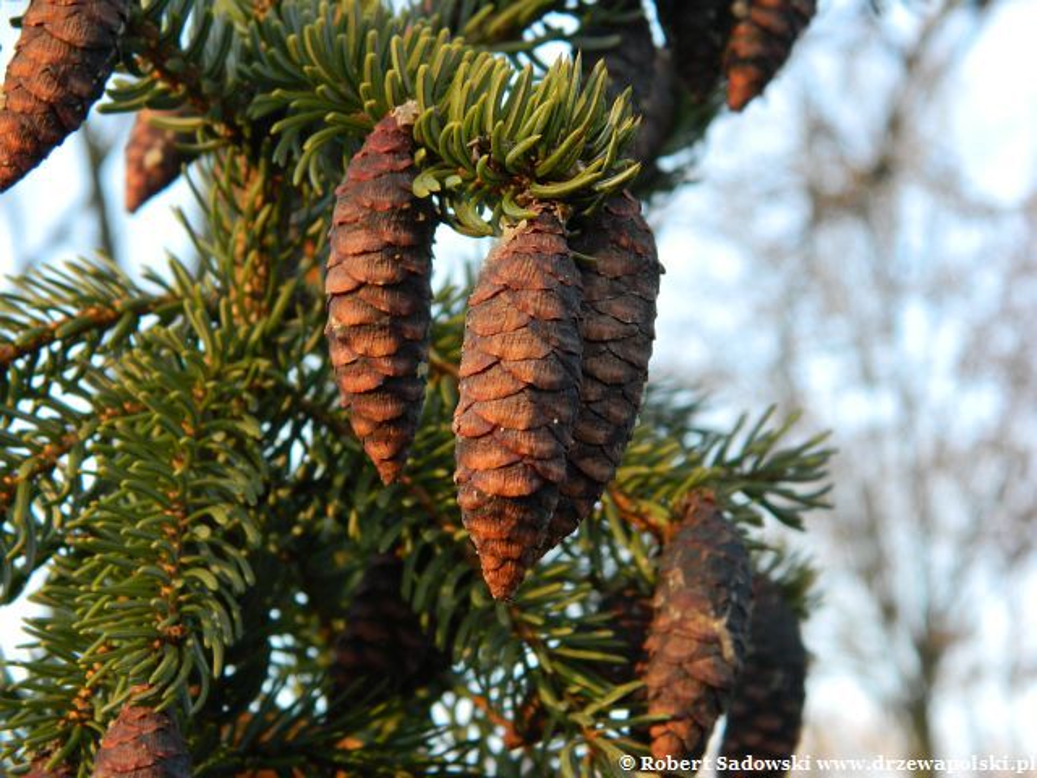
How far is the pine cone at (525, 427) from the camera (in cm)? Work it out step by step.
Edge pixels: (544, 208), (503, 599)
Physical size ≈ 4.9 cm
Size in pixels = √((544 − 503)² + (599 − 208)²) = 393 px
Focal length ≈ 2750 px
Depth = focal length × physical size ÷ size in pixels = 2750 × 4.9 ÷ 393 = 34.3 cm
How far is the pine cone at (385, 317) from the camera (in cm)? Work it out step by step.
Edge pixels: (406, 103), (387, 484)
Physical size ≈ 5.0 cm
Size in pixels = √((406 − 387)² + (484 − 103)²) = 381 px
Depth = focal length × physical size ÷ size in pixels = 2750 × 5.0 ÷ 381 = 36.1 cm
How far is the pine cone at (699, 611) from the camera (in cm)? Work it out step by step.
Edge pixels: (709, 494), (661, 761)
Physical size ≈ 4.0 cm
Size in pixels = √((709 − 661)² + (761 − 494)²) = 271 px
Depth = focal length × physical size ÷ size in pixels = 2750 × 4.0 ÷ 271 = 40.6 cm
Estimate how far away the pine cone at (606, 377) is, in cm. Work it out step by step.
Edge pixels: (608, 199), (577, 527)
Physical size ≈ 4.2 cm
Size in pixels = √((608 − 577)² + (527 − 199)²) = 329 px
Depth = focal length × physical size ÷ size in pixels = 2750 × 4.2 ÷ 329 = 35.1 cm
